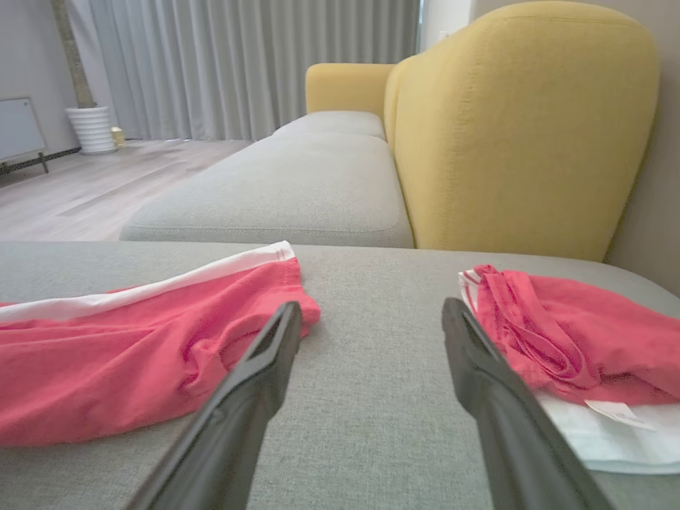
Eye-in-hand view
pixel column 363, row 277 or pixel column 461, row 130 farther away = pixel column 461, row 130
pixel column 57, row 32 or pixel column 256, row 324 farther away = pixel column 57, row 32
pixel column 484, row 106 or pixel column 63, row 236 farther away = pixel column 63, row 236
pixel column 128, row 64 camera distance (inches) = 143
